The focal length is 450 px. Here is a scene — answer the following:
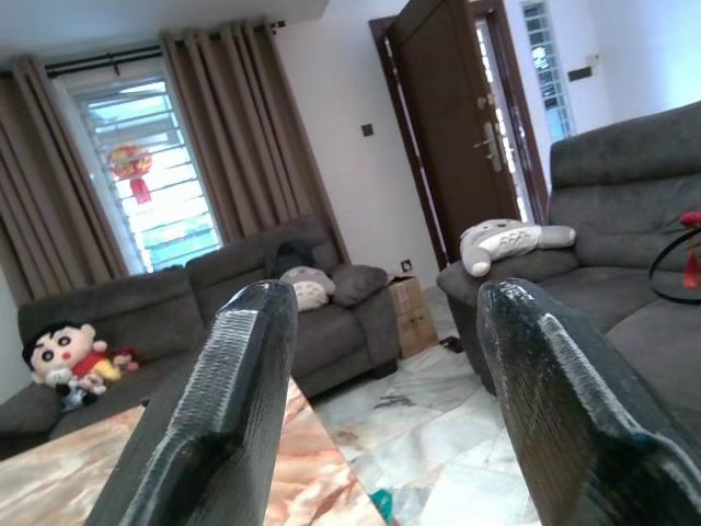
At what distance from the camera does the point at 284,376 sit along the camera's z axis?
0.084 meters

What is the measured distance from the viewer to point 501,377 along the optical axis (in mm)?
91

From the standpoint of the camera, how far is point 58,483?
0.613 meters

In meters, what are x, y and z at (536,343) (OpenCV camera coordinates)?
(0.030, 0.013, 0.073)

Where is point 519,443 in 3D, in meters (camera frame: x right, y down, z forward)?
(0.031, 0.034, 0.084)

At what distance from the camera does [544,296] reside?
0.083 meters

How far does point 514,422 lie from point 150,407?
0.065 m

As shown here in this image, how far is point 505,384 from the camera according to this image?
8.9 cm

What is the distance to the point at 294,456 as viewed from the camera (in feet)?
1.643

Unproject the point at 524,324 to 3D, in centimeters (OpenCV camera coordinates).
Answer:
(3.0, 1.1, 7.7)

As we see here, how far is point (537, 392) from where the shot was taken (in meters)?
0.073

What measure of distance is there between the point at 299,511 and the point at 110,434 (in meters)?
0.478

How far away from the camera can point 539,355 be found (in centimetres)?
7.2

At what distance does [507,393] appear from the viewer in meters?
0.088
